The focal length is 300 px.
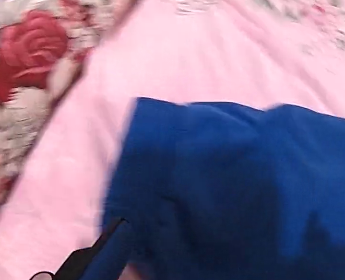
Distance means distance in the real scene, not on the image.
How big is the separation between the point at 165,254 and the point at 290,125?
11.9 cm

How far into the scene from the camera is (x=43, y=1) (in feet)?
0.62

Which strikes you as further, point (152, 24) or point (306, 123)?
point (152, 24)

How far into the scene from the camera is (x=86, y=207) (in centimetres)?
20.0

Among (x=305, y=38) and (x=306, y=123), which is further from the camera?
(x=305, y=38)

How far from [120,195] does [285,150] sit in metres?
0.11

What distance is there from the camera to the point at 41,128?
226 mm

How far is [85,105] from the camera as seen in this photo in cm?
23.6

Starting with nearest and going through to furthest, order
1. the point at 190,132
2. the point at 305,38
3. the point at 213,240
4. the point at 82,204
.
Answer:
1. the point at 213,240
2. the point at 190,132
3. the point at 82,204
4. the point at 305,38

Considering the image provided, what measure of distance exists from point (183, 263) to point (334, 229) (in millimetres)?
93

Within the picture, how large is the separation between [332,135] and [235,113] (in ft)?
0.24

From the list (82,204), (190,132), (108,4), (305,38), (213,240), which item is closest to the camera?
(213,240)

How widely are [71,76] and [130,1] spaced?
13.3 centimetres

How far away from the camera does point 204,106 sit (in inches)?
7.39

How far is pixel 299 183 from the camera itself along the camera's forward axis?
6.74 inches

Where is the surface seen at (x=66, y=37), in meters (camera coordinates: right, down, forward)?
(-0.088, -0.079, 0.217)

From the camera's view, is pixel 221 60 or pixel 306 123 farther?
pixel 221 60

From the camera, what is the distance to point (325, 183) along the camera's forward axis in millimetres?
171

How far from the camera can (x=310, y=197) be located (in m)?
0.16

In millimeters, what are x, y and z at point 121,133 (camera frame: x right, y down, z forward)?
(-40, -5, 228)

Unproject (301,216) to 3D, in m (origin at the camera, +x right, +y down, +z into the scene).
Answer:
(0.074, 0.046, 0.157)

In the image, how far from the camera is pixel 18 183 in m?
0.20

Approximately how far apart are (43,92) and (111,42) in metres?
0.10
